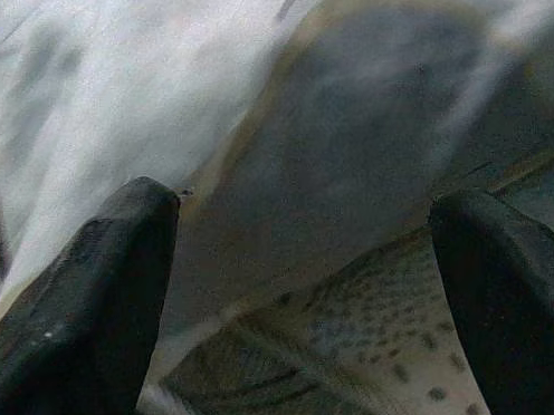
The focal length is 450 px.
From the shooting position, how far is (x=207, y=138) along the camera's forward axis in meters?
0.11

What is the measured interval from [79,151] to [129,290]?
51mm

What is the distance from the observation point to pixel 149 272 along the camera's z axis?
8.2 centimetres

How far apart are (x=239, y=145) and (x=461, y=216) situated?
53mm

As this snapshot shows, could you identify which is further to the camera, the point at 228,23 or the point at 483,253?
the point at 228,23

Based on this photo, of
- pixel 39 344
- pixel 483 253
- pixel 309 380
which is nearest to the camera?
pixel 39 344

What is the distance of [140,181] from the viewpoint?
99 mm

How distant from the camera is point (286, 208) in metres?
0.13

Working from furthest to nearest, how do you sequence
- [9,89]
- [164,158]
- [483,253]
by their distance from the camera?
[9,89], [164,158], [483,253]

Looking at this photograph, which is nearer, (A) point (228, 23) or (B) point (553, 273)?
(B) point (553, 273)

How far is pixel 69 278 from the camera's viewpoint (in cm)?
6.4

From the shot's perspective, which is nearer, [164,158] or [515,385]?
[515,385]

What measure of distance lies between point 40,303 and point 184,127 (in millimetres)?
56

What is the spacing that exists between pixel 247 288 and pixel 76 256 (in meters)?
0.07

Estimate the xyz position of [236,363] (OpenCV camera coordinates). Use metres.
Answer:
(-0.018, 0.069, 0.208)

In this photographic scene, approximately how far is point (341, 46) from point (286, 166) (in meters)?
0.04

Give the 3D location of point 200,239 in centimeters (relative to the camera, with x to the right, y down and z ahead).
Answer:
(-1.9, 0.8, 11.5)

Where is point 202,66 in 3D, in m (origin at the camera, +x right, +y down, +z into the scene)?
(-0.018, -0.034, 0.109)

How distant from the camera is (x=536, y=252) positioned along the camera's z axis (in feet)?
0.23

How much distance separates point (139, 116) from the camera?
0.349 feet

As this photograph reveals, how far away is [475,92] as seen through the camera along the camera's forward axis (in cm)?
14.4

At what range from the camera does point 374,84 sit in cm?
12.6
